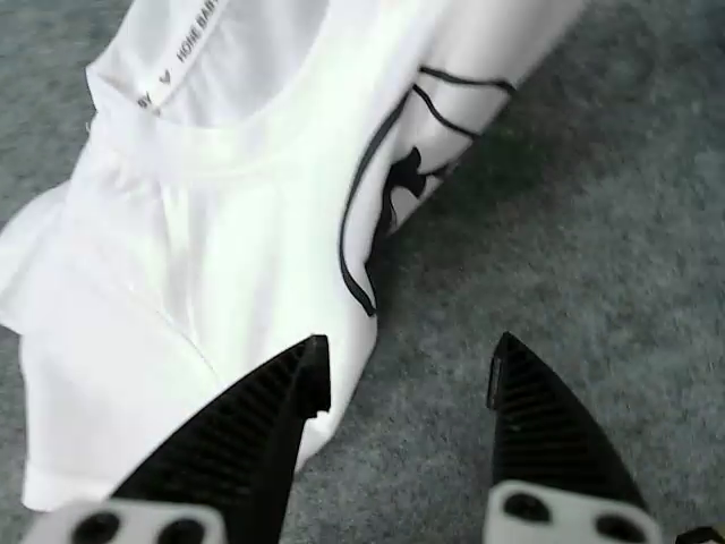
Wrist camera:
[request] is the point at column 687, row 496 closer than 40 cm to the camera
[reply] Yes
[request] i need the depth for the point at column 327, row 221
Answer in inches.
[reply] 9.3 in
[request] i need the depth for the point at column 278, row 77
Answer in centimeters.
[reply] 24.6 cm
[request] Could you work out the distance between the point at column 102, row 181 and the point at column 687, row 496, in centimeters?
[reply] 30.5 cm
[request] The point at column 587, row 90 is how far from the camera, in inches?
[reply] 9.7 in
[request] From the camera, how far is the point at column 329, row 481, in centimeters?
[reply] 23.2 cm
